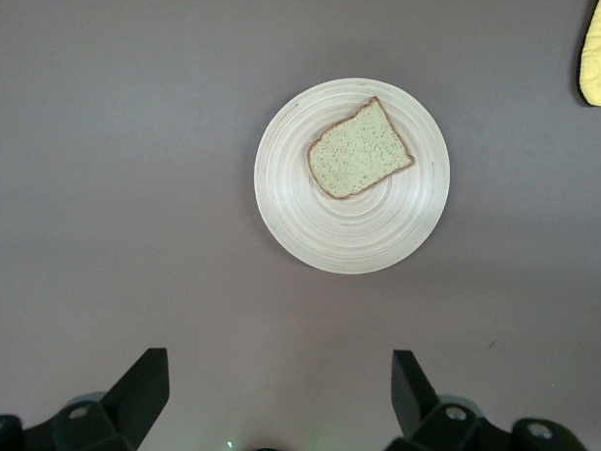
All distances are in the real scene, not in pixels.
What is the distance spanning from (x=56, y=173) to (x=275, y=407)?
0.566 m

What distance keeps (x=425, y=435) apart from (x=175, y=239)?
2.003ft

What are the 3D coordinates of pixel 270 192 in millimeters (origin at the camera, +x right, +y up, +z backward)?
(-48, 52, -606)

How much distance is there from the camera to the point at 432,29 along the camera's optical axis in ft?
1.918

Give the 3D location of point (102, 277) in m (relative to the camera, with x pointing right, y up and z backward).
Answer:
(-0.350, -0.093, -0.669)

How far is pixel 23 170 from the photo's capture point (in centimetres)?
64.1

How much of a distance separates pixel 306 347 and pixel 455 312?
0.270 m

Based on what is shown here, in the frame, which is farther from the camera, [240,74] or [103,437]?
[240,74]

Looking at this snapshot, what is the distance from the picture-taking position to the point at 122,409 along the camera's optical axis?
11.6 centimetres

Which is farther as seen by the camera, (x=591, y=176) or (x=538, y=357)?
(x=538, y=357)

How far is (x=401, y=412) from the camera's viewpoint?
0.437 feet

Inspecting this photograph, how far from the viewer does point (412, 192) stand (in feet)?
1.978

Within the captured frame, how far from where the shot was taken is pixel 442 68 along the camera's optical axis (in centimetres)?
59.4

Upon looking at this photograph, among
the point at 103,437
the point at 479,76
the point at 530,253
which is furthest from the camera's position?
the point at 530,253

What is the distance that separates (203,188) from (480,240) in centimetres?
47.6

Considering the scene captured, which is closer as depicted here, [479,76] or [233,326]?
[479,76]

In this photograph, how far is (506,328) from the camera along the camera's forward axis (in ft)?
2.168

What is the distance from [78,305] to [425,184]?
0.635 metres

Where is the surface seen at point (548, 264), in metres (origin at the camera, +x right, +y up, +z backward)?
(0.423, -0.066, -0.639)

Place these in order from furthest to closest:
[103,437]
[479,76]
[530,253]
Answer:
[530,253]
[479,76]
[103,437]

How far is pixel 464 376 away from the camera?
0.679 m

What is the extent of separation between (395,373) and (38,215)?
0.709 m

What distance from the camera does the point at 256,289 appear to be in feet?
2.184
